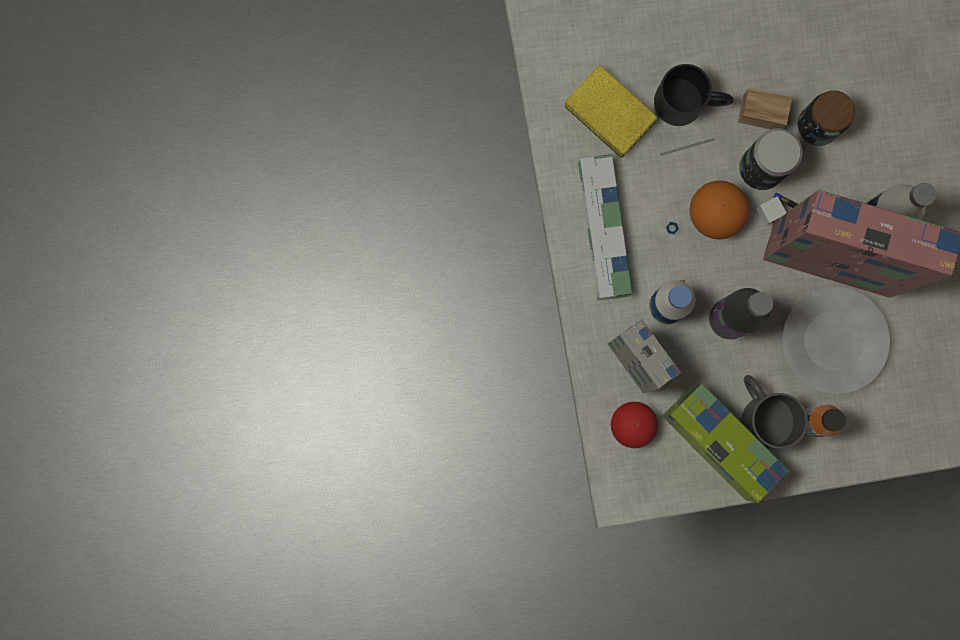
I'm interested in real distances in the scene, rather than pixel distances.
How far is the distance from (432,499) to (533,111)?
0.96m

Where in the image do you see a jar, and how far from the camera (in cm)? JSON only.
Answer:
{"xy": [826, 118], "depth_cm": 205.3}

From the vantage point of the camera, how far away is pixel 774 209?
6.927ft

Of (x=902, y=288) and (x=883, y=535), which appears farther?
(x=883, y=535)

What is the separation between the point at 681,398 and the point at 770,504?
83.9 cm

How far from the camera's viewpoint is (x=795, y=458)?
211.0 centimetres

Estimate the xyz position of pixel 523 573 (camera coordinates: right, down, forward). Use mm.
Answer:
(83, 484, 2828)

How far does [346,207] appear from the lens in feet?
9.46

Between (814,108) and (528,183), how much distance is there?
915 millimetres

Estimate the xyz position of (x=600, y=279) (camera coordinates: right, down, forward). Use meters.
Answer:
(0.170, -0.057, 2.089)

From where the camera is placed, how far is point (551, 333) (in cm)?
286.7

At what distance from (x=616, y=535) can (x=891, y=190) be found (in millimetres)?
1066

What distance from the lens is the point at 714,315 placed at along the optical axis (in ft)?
6.82

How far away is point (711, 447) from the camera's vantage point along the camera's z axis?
6.617 ft

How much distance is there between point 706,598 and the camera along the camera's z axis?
2826 millimetres

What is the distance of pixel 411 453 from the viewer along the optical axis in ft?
9.34

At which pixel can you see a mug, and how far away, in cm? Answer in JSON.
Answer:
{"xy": [686, 95], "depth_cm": 214.9}

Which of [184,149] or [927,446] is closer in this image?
[927,446]
